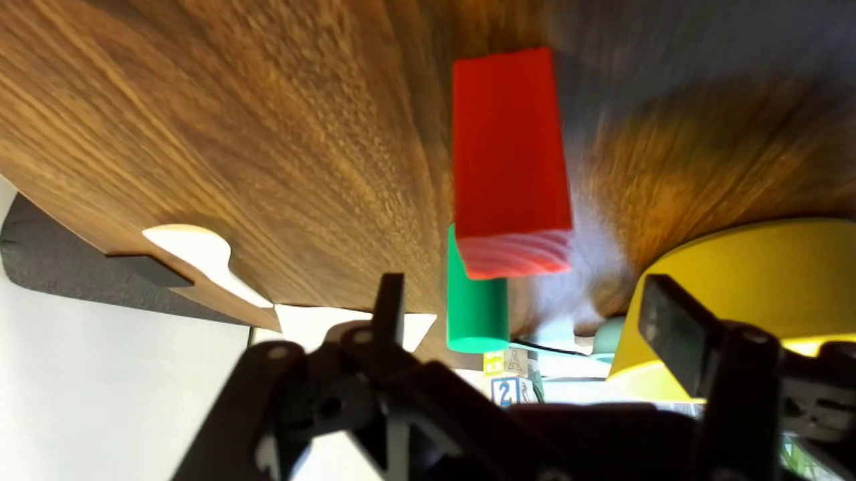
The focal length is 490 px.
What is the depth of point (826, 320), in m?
0.186
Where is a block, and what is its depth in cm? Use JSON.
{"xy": [512, 199], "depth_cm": 12.2}
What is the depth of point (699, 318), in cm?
12.9
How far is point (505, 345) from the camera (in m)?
0.222
